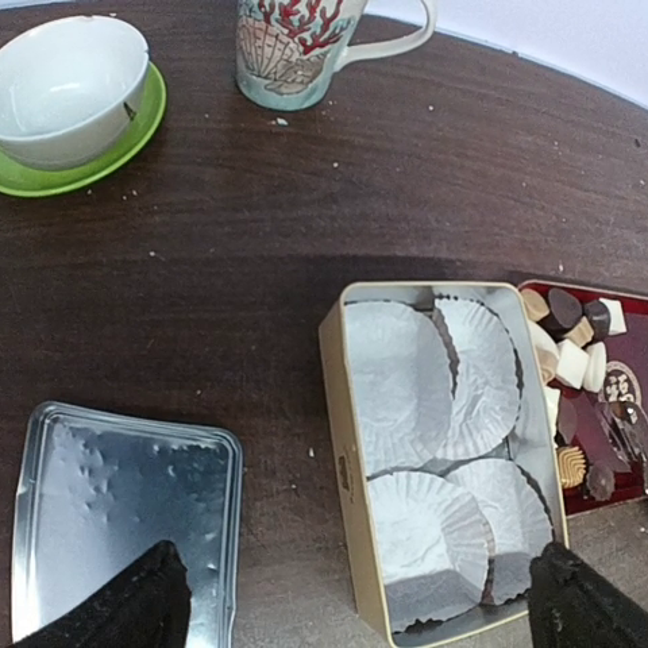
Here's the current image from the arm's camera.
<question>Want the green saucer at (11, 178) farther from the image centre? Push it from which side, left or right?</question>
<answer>right</answer>
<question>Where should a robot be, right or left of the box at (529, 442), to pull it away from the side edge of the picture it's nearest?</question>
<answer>left</answer>
